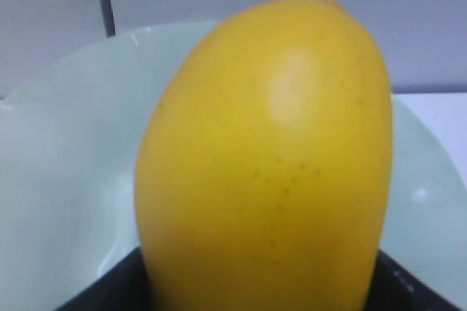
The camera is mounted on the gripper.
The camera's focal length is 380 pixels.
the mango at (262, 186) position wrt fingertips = 0.1 cm right, 4.3 cm up and 3.2 cm back
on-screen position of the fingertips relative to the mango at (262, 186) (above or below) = below
